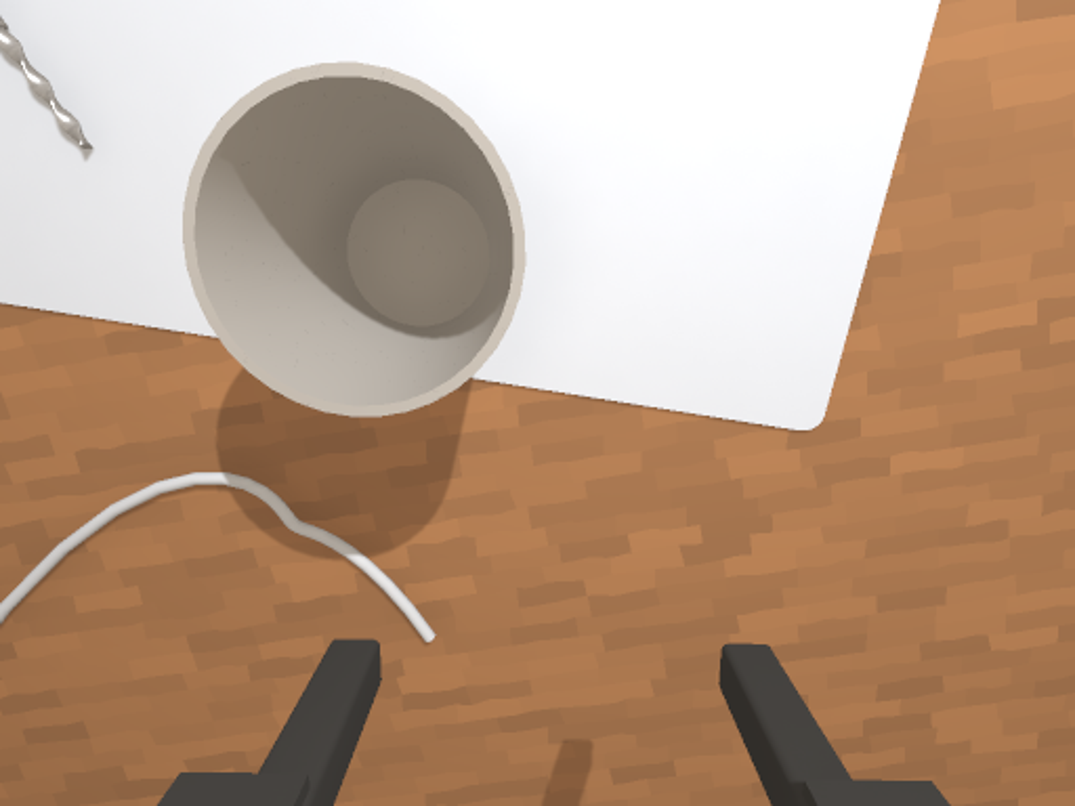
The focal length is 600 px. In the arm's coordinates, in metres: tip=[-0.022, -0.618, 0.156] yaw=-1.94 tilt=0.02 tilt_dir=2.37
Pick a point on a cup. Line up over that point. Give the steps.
Cup: pixel (353, 240)
Where the gripper would land: (547, 495)
Gap right in the image ~ -0.076 m
Gap up in the image ~ 0.105 m
Image right, in the arm's axes = (cos(yaw), sin(yaw)) = (cos(-1.94), sin(-1.94)) = (-0.361, -0.933)
Image up, in the arm's axes = (-sin(yaw), cos(yaw)) = (0.933, -0.361)
Move = gap right * image right + gap up * image up = -0.076 * (-0.361, -0.933) + 0.105 * (0.933, -0.361) = (0.125, 0.033) m
Goal = tip + move = (-0.022, -0.618) + (0.125, 0.033) = (0.103, -0.585) m
Length of the move = sqrt(0.125**2 + 0.033**2) = 0.129 m
Lined up already (within 0.02 m)? 0.129 >= 0.02, so no
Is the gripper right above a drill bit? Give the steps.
Drill bit: pixel (40, 87)
Where the gripper would land: (547, 495)
Gap right in the image ~ -0.185 m
Gap up in the image ~ 0.157 m
Image right, in the arm's axes = (cos(yaw), sin(yaw)) = (cos(-1.94), sin(-1.94)) = (-0.361, -0.933)
Image up, in the arm's axes = (-sin(yaw), cos(yaw)) = (0.933, -0.361)
Move = gap right * image right + gap up * image up = -0.185 * (-0.361, -0.933) + 0.157 * (0.933, -0.361) = (0.213, 0.116) m
Goal = tip + move = (-0.022, -0.618) + (0.213, 0.116) = (0.191, -0.502) m
Length of the move = sqrt(0.213**2 + 0.116**2) = 0.243 m
Lined up (within 0.02 m)? 0.243 >= 0.02, so no
